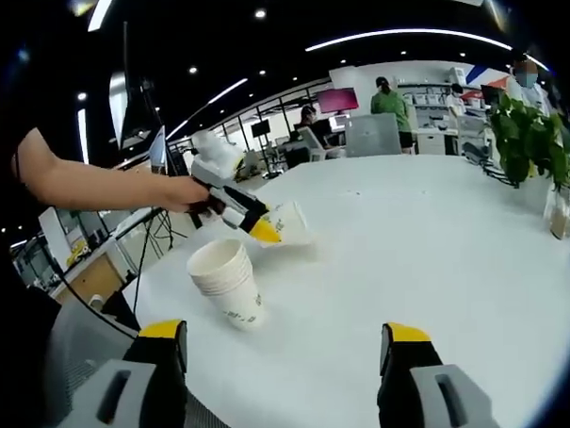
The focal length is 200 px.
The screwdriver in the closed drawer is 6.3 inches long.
Input: is the camera less than 40 inches away from the spot at x=310, y=150
Yes or no?
Output: no
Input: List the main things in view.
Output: Paper cups, white table, hand-held gripper, arm, potted plant, chairs, people
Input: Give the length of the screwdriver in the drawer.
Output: 6.3 inches
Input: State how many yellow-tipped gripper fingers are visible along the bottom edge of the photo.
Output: There are two yellow-tipped fingers along the bottom edge.
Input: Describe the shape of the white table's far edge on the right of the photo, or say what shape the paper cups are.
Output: The cups are tapered cylinders
